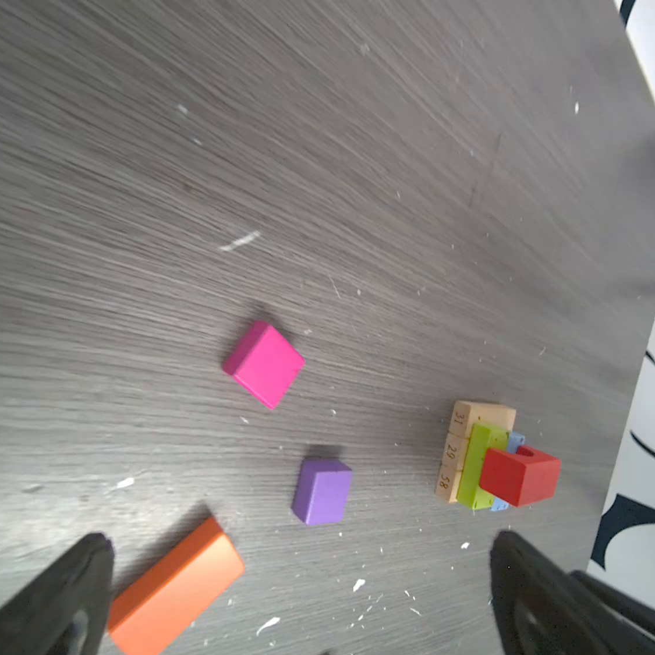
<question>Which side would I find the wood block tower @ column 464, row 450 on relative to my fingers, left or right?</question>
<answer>Right</answer>
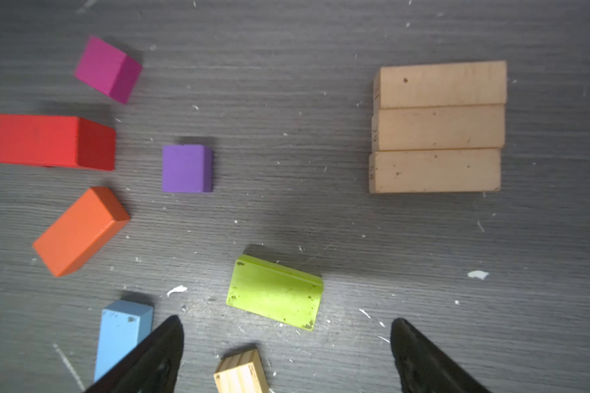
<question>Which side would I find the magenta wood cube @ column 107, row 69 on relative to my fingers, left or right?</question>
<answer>Left</answer>
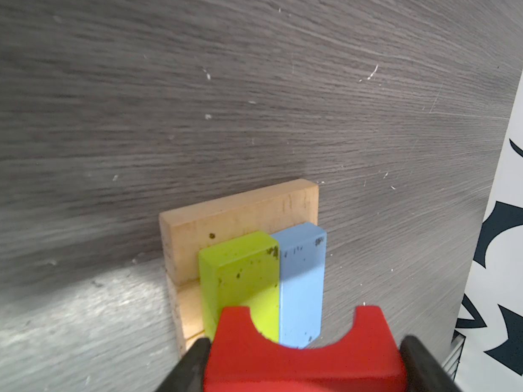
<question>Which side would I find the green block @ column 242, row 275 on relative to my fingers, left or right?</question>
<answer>Left</answer>
